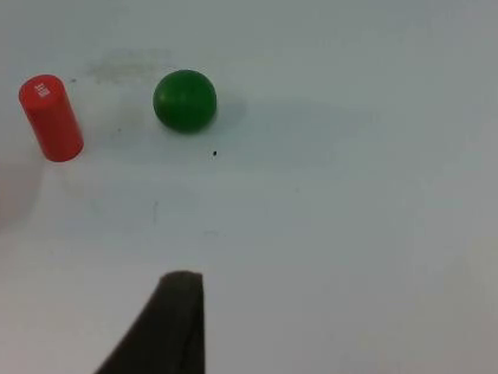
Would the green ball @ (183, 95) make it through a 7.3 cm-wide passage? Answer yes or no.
Yes

